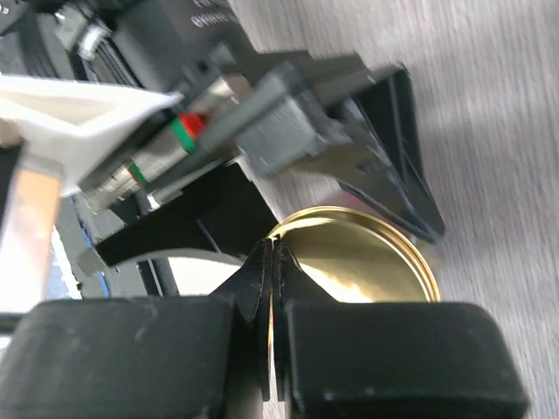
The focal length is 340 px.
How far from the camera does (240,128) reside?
7.4 centimetres

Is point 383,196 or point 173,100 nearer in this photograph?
point 173,100

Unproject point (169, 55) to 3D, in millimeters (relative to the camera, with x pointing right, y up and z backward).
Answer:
(-34, 47, -104)

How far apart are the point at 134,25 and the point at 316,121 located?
7.5cm

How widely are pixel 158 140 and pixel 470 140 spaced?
0.14 meters

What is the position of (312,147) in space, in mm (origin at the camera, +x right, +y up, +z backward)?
(6, 12, -68)

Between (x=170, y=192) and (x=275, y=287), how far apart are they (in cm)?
9.3

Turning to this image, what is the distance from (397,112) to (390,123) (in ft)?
0.06

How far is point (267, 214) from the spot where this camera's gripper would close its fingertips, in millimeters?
53

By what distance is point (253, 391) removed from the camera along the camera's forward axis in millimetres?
66

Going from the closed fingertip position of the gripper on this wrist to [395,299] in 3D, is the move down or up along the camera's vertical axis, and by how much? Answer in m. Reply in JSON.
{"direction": "down", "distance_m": 0.018}

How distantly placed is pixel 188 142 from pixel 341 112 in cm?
4.3

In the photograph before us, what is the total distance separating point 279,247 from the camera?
13.4 cm

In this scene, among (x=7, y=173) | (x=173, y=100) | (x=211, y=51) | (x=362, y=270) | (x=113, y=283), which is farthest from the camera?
(x=113, y=283)

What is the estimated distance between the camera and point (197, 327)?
0.110 ft

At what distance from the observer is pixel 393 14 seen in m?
0.16

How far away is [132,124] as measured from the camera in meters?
0.08

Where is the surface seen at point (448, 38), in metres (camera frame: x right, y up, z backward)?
(0.077, 0.079, -0.156)

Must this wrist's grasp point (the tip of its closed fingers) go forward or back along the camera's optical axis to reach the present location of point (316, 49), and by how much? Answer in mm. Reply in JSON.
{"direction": "forward", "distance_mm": 36}

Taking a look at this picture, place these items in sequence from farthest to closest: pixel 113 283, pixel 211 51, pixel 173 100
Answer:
pixel 113 283
pixel 211 51
pixel 173 100

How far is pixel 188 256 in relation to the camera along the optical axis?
163 millimetres

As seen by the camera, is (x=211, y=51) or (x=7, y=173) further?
(x=211, y=51)

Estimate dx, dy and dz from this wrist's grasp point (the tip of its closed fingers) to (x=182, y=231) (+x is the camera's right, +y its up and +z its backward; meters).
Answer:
(-0.042, 0.008, -0.007)

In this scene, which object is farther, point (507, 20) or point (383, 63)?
point (383, 63)

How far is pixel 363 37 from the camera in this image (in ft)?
0.57

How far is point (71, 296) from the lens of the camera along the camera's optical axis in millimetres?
381

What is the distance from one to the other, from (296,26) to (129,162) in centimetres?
13.5
